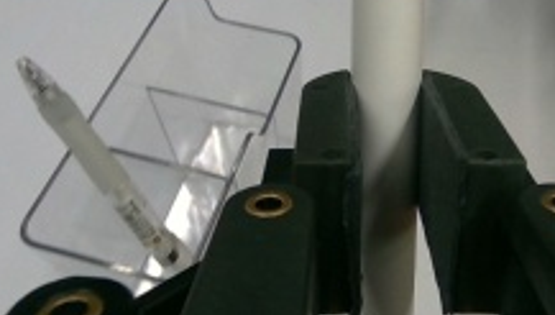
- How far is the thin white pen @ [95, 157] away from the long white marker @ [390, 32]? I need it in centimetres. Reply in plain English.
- Going straight from the thin white pen @ [95, 157] to the long white marker @ [390, 32] covers 14.2 cm.
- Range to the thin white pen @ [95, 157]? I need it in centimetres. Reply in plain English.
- The thin white pen @ [95, 157] sits 20.8 cm from the camera.
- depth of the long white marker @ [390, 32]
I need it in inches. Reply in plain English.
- From the viewpoint of this photo, the long white marker @ [390, 32] is 3.7 in away.
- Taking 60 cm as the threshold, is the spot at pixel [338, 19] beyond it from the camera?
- No
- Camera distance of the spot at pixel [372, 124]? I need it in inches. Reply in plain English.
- Along the camera's viewing axis, the spot at pixel [372, 124] is 3.9 in out.
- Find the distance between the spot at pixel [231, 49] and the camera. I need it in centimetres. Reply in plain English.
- The spot at pixel [231, 49] is at a depth of 28.0 cm.
